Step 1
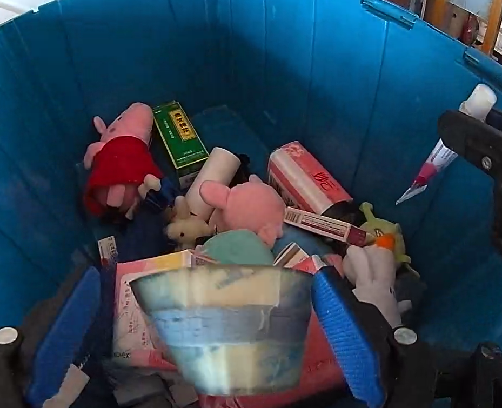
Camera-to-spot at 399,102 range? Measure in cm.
26.8
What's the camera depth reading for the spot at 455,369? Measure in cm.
6.7
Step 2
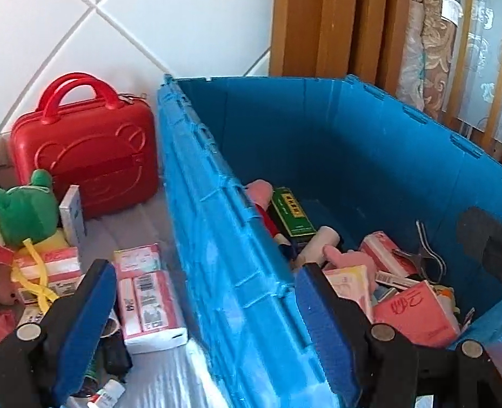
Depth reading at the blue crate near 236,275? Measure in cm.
20.1
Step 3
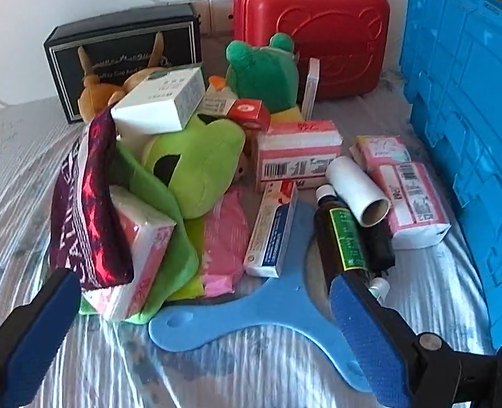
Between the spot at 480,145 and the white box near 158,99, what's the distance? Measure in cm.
37.1
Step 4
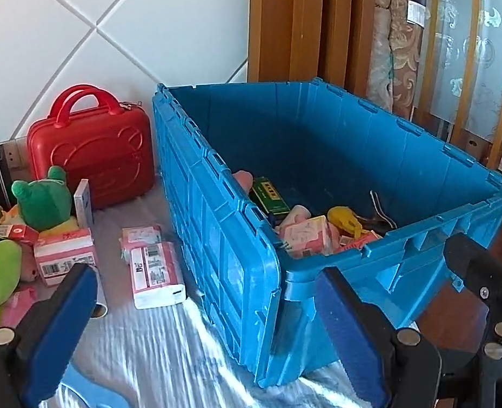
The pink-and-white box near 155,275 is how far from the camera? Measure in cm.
52.4
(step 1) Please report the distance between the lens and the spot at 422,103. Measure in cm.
24.9
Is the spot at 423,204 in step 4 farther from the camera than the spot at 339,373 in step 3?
yes
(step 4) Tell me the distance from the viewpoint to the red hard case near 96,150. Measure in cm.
64.2
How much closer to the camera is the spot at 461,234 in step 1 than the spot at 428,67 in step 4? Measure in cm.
98.8
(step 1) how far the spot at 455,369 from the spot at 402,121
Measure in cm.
25.0
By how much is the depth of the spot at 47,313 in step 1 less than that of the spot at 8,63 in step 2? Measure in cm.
41.6
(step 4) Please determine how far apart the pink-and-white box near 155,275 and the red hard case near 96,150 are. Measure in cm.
31.2
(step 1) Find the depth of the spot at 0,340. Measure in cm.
6.1
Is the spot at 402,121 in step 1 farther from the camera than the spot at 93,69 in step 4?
no
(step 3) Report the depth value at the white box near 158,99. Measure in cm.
28.9
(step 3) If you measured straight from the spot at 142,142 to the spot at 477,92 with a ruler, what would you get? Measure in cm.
39.7
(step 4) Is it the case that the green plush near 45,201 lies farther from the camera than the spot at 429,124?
no
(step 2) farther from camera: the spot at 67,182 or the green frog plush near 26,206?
spot at 67,182
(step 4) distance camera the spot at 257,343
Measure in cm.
30.0
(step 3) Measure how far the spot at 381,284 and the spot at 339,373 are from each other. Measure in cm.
10.7
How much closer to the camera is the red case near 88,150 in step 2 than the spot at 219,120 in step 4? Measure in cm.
18.1
